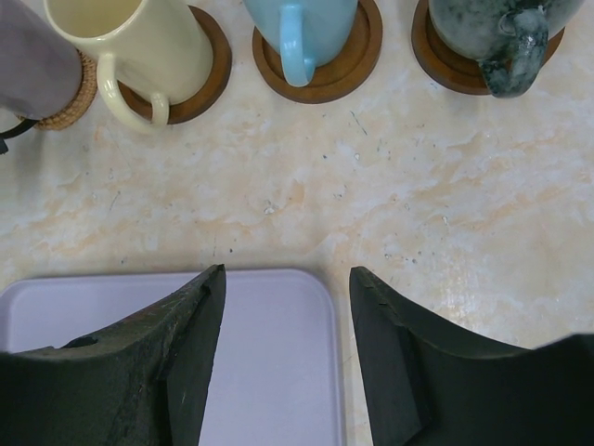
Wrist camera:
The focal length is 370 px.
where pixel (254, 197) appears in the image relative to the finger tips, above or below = Above.
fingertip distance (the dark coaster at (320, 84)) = 20.1 cm.
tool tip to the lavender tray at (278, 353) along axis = 2.6 cm.
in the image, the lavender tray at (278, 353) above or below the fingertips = Below.
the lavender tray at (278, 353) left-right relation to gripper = Left.
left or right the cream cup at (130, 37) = Left.
